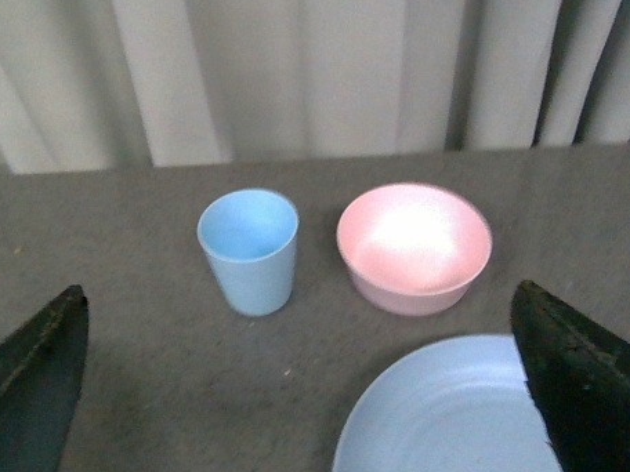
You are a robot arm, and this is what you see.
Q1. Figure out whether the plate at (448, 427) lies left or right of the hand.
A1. right

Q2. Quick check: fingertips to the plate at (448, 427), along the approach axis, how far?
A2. 14.9 centimeters

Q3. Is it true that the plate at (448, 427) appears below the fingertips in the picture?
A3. yes

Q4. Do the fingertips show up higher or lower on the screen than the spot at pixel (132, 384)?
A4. higher

